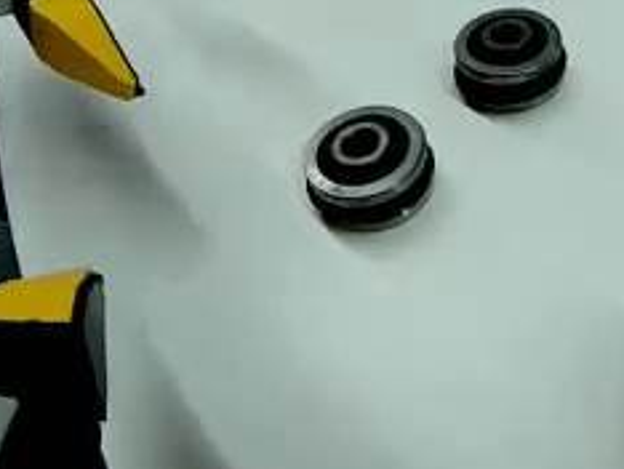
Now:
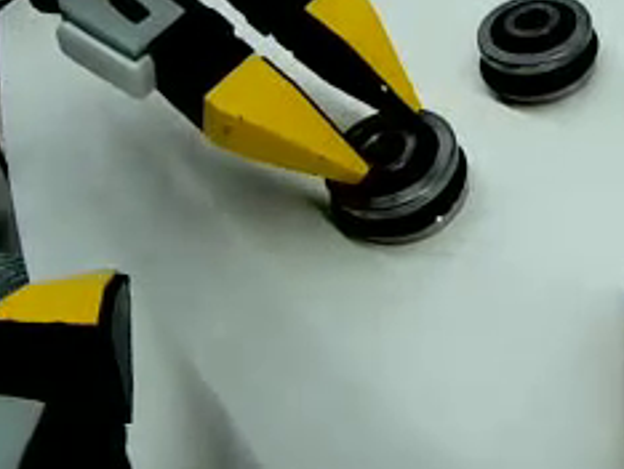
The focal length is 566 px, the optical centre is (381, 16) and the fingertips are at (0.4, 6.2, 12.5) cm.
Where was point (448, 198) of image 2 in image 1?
[415, 192]
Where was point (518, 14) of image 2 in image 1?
[493, 28]
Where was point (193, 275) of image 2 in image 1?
[164, 257]
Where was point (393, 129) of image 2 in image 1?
[367, 124]
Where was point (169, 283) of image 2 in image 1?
[141, 265]
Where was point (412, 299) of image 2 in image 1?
[379, 288]
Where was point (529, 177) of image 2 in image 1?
[497, 180]
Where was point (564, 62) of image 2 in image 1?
[534, 75]
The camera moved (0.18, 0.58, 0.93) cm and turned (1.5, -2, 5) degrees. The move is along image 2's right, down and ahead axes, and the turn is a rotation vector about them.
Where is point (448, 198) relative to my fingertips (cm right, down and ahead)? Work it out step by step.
Same point in image 1: (415, 192)
Lens distortion: too large to triangulate
Estimated depth ≈ 15.3 cm
Right of the camera ≈ 1.9 cm
Down from the camera ≈ 5.2 cm
From the fingertips = (right, down, depth) − fingertips = (1.9, 5.2, 15.3) − (0.4, 6.2, 12.5) = (1.5, -1.0, 2.8) cm
Between the fingers? no
